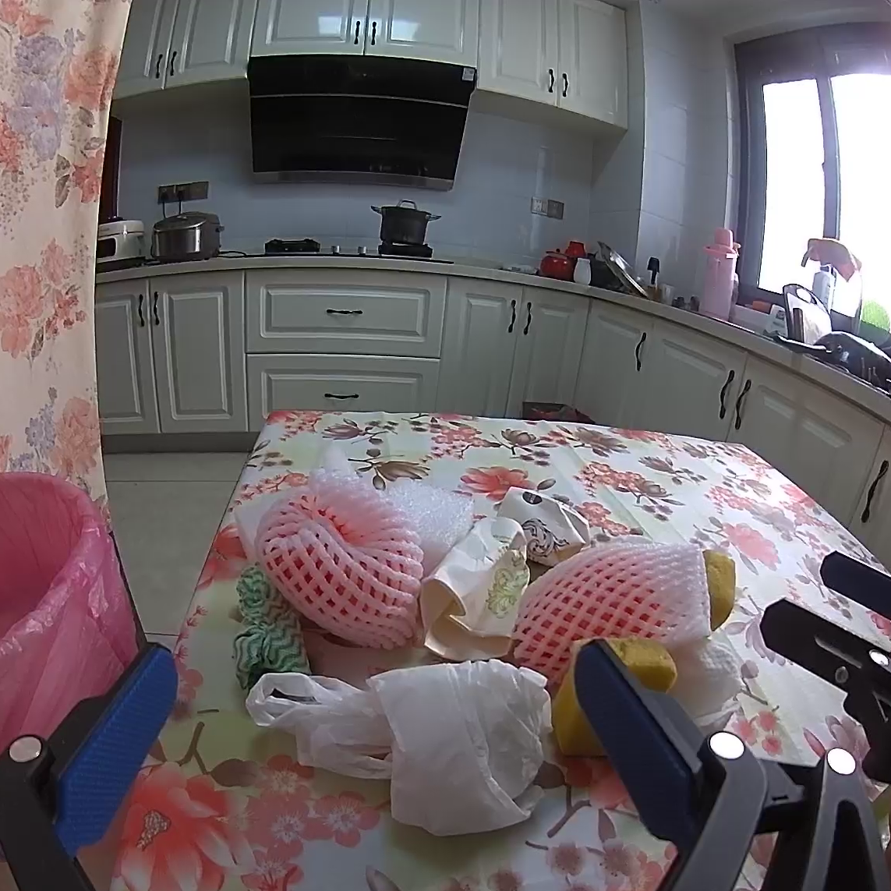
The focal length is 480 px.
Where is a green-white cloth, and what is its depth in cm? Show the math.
Position in the image: (266, 647)
Endpoints: (240, 630), (298, 618)
Apparent size = √((298 - 240)² + (630 - 618)²) = 59 px
True size ≈ 3.2 cm
Depth = focal length · true size / apparent size = 480 · 3.2 / 59 = 26.0 cm
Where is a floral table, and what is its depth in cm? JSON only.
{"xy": [652, 482], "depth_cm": 50.3}
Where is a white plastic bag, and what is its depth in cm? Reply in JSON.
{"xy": [442, 740], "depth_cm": 17.2}
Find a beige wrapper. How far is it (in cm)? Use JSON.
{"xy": [481, 592], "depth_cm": 27.6}
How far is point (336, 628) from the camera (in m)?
0.252
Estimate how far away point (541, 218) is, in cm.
193.3
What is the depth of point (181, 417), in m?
1.811
